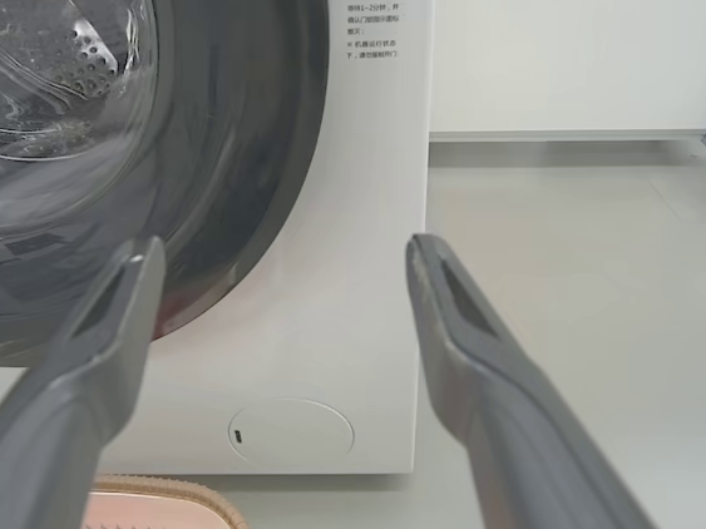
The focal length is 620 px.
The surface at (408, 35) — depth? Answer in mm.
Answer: 363 millimeters
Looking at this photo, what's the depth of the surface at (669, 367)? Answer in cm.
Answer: 75.6 centimeters
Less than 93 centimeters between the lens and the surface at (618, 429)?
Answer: Yes
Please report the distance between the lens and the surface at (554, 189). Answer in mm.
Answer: 1112 millimeters
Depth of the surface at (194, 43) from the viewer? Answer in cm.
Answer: 34.4 centimeters
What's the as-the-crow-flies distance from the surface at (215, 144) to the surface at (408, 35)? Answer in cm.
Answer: 13.3 centimeters
